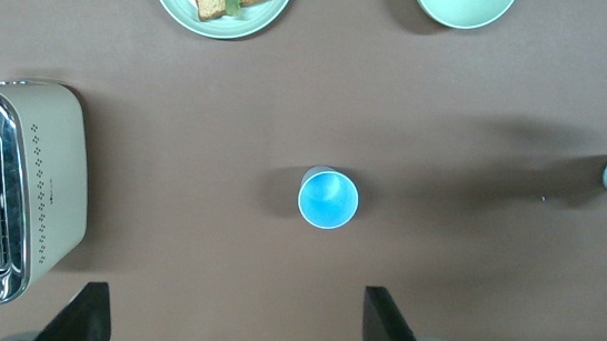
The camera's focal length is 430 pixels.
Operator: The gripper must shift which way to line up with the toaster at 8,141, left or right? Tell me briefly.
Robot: With the gripper as reference, the toaster at 8,141 sits to the left.
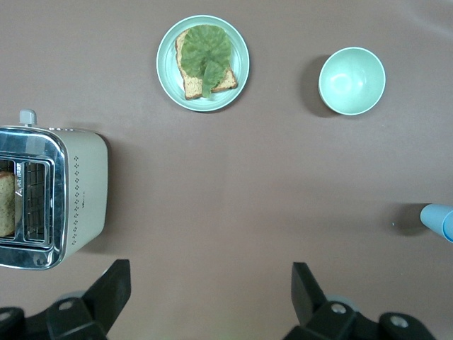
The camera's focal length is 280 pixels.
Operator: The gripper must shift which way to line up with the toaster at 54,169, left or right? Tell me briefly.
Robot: With the gripper as reference, the toaster at 54,169 sits to the left.
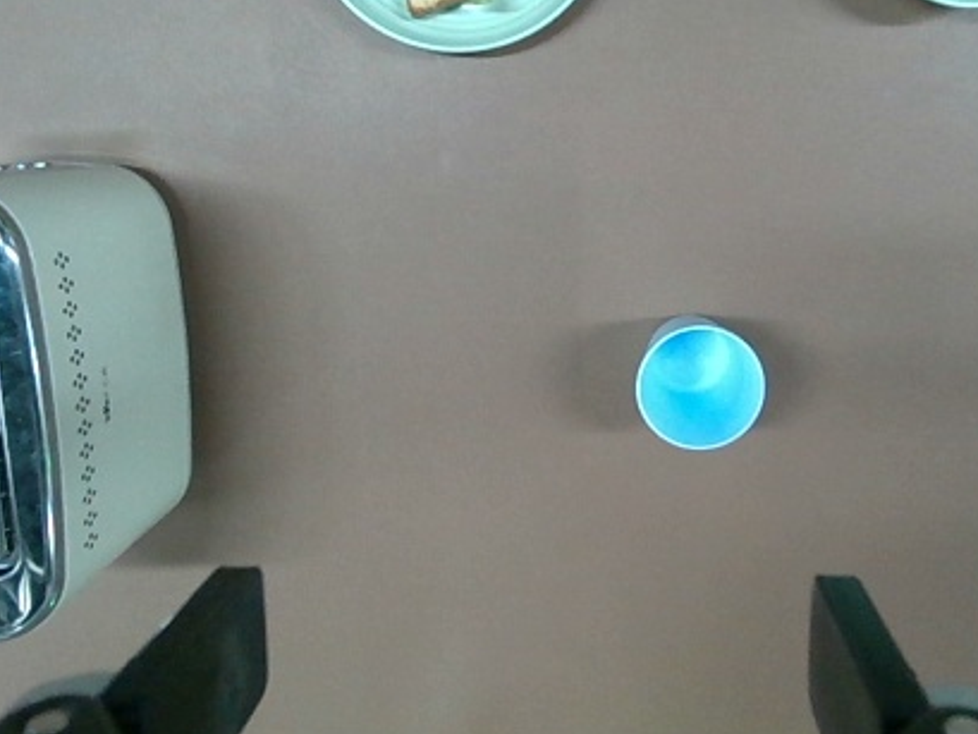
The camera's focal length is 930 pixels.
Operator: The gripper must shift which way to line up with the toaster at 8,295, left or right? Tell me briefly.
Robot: With the gripper as reference, the toaster at 8,295 sits to the left.
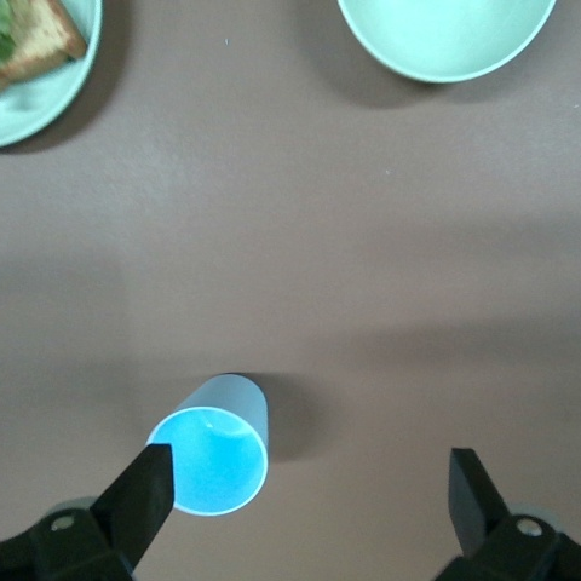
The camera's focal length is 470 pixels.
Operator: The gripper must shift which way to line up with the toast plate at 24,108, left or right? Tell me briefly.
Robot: With the gripper as reference, the toast plate at 24,108 sits to the left.
